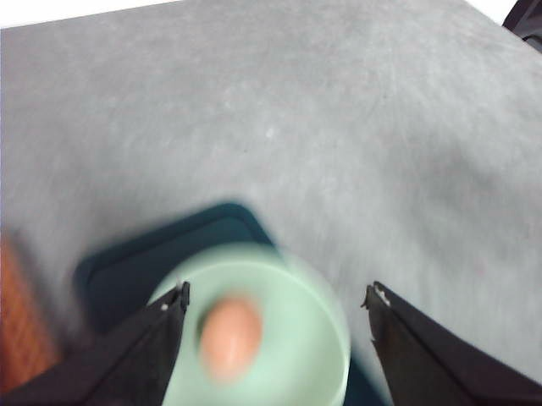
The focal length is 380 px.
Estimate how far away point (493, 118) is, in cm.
55.0
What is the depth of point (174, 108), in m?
0.439
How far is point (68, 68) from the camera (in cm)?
44.2
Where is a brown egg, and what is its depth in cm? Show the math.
Location: (232, 325)
Edges: (231, 298), (231, 381)
Size in pixels = 381 − 298 = 83 px
Actual size ≈ 6.1 cm
Distance = focal length × actual size / size in pixels = 380 × 6.1 / 83 = 27.9 cm
